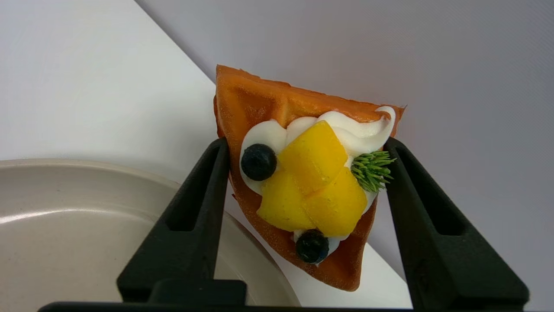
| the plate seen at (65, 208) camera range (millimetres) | 136 |
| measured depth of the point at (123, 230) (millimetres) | 139 |
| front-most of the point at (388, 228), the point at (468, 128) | point at (468, 128) |
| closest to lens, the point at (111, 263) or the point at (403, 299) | point at (111, 263) |
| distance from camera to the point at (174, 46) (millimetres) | 246 |
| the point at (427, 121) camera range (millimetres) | 159 |
